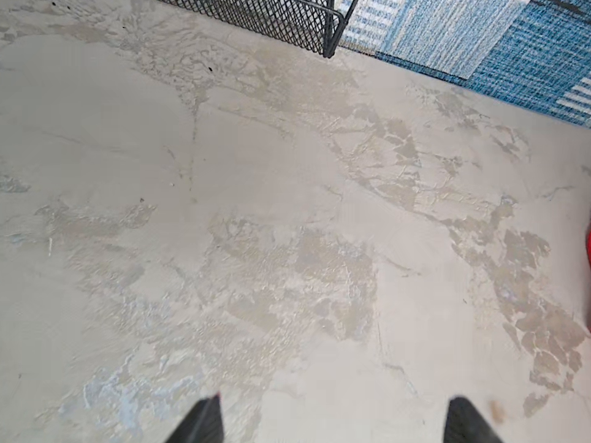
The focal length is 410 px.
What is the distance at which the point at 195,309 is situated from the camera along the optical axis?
30.6 cm

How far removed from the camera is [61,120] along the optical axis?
1.093 ft

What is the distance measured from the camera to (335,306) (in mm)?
334

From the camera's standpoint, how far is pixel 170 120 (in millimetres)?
359

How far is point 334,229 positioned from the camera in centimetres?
36.1

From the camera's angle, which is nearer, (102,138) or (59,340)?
(59,340)

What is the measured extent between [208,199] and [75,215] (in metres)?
0.091

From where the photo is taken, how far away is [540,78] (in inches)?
19.81

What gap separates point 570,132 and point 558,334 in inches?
11.10

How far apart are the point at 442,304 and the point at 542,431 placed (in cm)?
12.5

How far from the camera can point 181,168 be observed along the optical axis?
344 mm

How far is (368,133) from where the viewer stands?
416 millimetres

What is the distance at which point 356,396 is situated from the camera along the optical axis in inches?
12.28

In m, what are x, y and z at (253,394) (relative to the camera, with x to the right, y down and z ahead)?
(-0.027, 0.109, 0.294)

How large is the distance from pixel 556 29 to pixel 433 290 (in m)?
0.333

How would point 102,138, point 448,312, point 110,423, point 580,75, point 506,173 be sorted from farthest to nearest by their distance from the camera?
point 580,75 → point 506,173 → point 448,312 → point 102,138 → point 110,423

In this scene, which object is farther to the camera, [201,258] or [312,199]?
[312,199]

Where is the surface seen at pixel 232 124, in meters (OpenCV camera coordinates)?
(-0.056, -0.083, 0.374)

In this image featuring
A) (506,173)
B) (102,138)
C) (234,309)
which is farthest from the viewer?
(506,173)

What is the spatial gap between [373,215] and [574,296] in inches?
9.12

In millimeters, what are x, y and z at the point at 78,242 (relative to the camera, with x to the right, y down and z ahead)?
(-147, 12, 303)

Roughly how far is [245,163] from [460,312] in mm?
227
